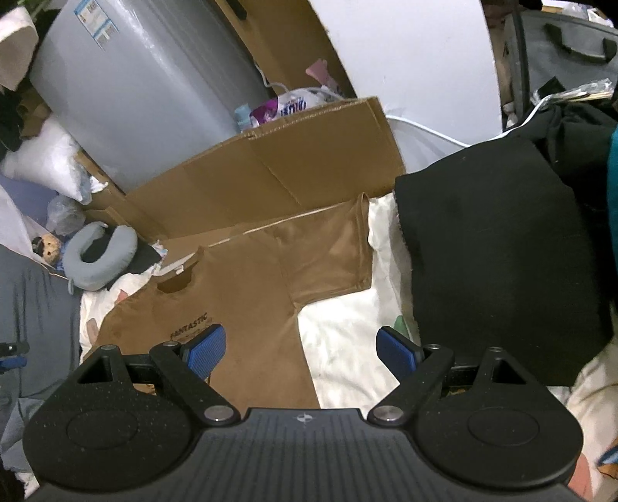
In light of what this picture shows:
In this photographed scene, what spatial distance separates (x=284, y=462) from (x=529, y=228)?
1.203ft

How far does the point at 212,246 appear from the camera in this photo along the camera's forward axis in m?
0.668

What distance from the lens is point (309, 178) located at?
0.552 metres

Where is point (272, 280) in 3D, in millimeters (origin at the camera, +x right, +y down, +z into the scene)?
(-65, 31, 512)

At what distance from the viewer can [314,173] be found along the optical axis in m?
0.538

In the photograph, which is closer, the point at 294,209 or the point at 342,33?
the point at 342,33

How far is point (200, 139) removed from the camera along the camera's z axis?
621 millimetres

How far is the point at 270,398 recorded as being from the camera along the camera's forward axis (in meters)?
0.386

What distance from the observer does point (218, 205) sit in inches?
27.54

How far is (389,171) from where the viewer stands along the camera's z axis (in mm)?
500

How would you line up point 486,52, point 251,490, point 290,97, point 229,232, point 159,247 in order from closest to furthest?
1. point 251,490
2. point 486,52
3. point 290,97
4. point 229,232
5. point 159,247

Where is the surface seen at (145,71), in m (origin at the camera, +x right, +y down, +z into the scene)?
(-0.375, -0.440, 0.462)

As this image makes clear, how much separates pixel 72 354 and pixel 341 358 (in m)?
0.868

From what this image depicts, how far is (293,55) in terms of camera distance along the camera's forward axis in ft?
2.130

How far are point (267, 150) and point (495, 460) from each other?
1.832 feet

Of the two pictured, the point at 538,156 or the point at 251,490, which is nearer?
the point at 251,490

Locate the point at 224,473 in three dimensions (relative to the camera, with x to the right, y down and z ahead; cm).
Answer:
(-1.5, 3.7, 3.9)

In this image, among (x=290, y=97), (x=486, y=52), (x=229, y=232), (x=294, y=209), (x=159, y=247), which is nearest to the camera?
(x=486, y=52)

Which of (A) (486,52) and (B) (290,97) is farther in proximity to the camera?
(B) (290,97)

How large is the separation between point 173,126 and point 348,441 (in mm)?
742

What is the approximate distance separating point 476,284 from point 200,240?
715 mm

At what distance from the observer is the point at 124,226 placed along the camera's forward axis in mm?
807

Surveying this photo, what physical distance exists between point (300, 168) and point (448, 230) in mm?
320
